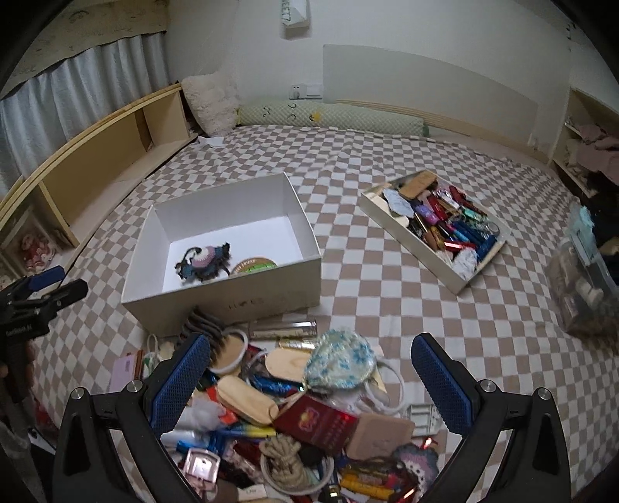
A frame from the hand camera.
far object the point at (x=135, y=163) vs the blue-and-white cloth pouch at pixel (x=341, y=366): point at (x=135, y=163)
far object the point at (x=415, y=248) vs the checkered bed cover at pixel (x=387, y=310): point at (x=415, y=248)
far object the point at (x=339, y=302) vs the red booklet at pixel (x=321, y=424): point at (x=339, y=302)
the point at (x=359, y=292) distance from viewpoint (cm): 40.7
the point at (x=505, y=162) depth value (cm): 74.5
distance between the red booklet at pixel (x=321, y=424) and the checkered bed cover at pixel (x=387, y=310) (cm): 21.8
